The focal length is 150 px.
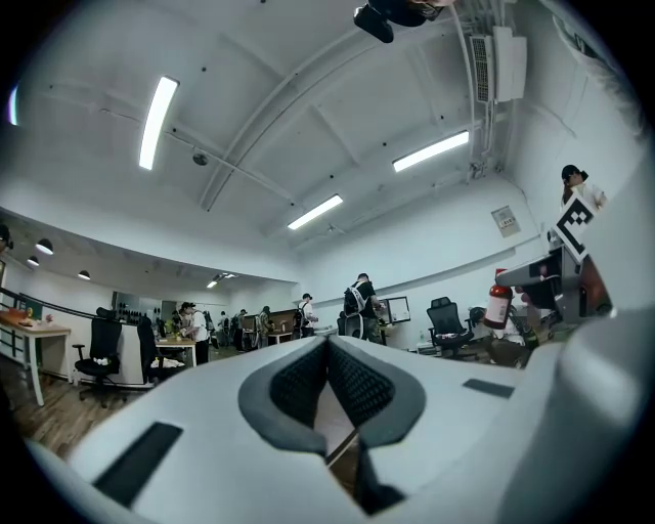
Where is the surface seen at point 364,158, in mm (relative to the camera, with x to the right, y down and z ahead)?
(653, -1755, 2313)

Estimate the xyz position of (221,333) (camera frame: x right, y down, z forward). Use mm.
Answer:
(-3924, 2715, 4820)

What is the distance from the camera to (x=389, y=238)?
323.1 cm

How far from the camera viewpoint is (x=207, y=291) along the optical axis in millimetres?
4582

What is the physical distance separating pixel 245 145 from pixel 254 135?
0.238 metres

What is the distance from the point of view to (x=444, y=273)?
2.521 meters

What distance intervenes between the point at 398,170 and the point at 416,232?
1.480m

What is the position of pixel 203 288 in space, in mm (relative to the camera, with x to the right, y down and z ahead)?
(-4298, 956, 4510)

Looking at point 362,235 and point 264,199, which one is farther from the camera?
point 362,235

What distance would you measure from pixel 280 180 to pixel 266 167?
0.373 meters

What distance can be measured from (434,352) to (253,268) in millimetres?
4050

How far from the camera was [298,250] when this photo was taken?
15.236 ft

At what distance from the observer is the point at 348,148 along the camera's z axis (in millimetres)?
2053

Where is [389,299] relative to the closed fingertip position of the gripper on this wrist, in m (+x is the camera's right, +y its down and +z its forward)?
(1.130, 0.647, 2.529)

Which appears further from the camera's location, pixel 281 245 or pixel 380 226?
pixel 281 245

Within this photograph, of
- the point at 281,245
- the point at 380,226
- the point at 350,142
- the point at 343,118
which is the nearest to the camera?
the point at 343,118

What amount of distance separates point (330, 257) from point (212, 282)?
4280 millimetres

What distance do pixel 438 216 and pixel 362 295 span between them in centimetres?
227.5

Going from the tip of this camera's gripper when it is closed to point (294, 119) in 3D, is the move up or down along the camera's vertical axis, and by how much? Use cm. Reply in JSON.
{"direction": "up", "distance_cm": 187.8}

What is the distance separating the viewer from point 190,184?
7.227 feet

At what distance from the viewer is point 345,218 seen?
3690 millimetres

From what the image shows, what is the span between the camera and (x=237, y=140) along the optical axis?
1.670 m

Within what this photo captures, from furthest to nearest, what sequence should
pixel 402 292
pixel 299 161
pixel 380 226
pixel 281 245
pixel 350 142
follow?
pixel 281 245 > pixel 380 226 > pixel 402 292 > pixel 299 161 > pixel 350 142

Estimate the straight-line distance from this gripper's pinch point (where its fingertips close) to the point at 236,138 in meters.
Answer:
2.655

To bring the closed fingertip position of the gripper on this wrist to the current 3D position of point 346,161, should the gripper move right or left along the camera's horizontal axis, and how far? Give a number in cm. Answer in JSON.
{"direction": "right", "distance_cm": 33.4}

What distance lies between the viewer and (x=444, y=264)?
2.508 metres

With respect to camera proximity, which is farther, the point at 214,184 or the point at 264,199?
the point at 264,199
